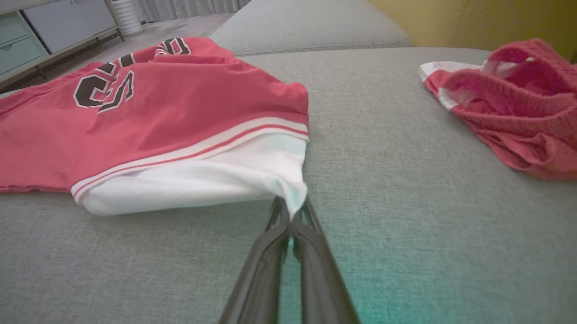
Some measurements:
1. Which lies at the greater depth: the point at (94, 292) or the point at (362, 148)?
the point at (362, 148)
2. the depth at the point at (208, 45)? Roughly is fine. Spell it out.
twenty-four centimetres
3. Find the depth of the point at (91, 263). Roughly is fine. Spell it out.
twelve centimetres
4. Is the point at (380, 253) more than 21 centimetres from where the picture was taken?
nope
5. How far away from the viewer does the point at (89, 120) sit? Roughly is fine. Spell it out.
twenty centimetres
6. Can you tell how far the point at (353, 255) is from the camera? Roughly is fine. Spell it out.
twelve centimetres
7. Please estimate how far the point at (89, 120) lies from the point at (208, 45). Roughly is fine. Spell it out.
fourteen centimetres
